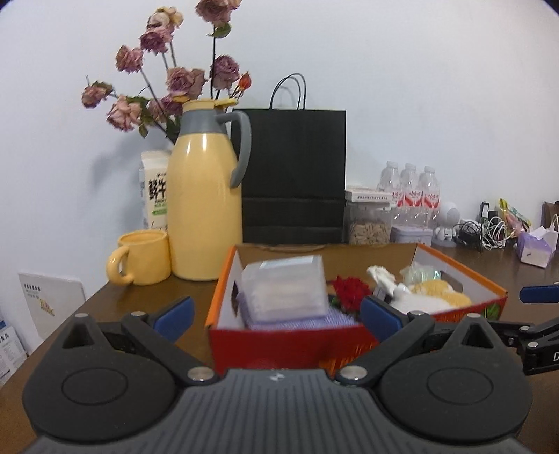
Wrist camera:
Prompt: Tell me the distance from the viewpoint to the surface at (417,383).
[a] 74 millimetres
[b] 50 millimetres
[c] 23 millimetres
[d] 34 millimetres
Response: b

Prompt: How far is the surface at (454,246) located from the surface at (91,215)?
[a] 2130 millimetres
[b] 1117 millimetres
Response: b

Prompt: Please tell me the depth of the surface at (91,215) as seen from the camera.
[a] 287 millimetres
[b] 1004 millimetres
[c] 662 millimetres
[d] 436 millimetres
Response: c

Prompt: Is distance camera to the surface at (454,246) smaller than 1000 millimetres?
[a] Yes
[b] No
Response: a

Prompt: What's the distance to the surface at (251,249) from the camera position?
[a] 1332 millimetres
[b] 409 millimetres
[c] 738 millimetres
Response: b

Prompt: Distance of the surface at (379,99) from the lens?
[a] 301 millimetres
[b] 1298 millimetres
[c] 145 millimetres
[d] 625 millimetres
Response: d

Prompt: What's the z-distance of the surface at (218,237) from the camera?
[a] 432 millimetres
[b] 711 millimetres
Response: a

